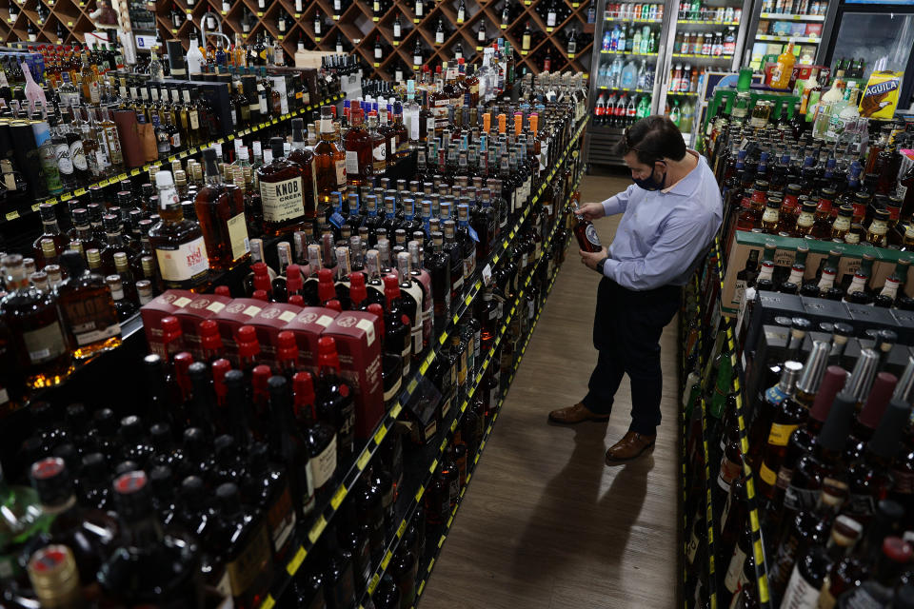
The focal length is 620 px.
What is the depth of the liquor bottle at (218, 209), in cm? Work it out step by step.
Endpoints: (210, 148), (225, 271)
Actual span ≈ 37.3 cm
Span in pixels = √((225 − 210)² + (271 − 148)²) = 124 px
Depth = focal length × actual span / span in pixels = 620 × 37.3 / 124 = 186.5 cm
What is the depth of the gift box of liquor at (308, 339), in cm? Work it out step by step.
Endpoints: (326, 308), (300, 367)
Actual span ≈ 15.3 cm
Span in pixels = √((326 − 300)² + (367 − 308)²) = 64 px
Depth = focal length × actual span / span in pixels = 620 × 15.3 / 64 = 148.2 cm
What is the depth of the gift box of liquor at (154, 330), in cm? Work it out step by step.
Endpoints: (188, 290), (151, 352)
Actual span ≈ 17.4 cm
Span in pixels = √((188 − 151)² + (352 − 290)²) = 72 px
Depth = focal length × actual span / span in pixels = 620 × 17.4 / 72 = 149.8 cm
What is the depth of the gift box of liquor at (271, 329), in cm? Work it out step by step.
Endpoints: (292, 304), (262, 361)
Actual span ≈ 15.3 cm
Span in pixels = √((292 − 262)² + (361 − 304)²) = 64 px
Depth = focal length × actual span / span in pixels = 620 × 15.3 / 64 = 148.2 cm
